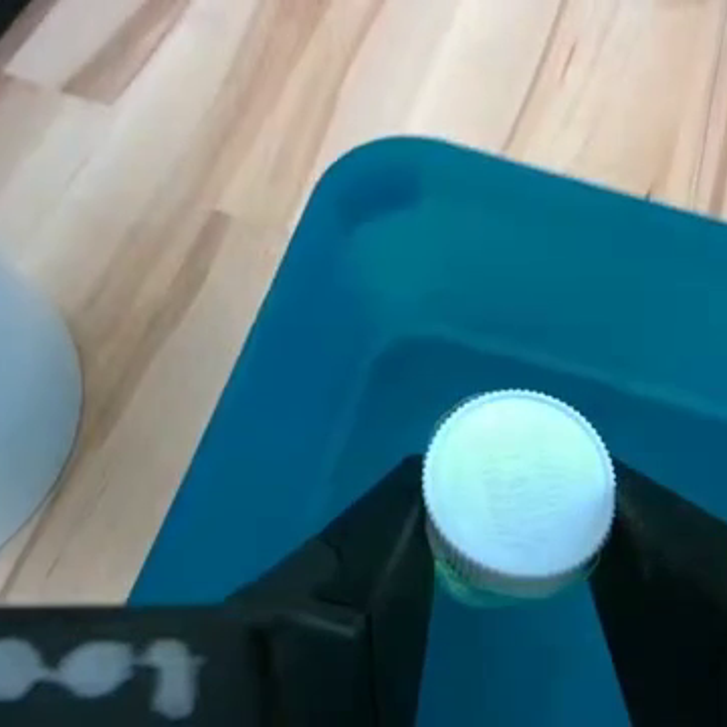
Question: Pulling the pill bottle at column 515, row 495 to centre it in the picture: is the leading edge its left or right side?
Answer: Left.

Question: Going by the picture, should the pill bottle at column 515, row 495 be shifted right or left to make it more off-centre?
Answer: Right.

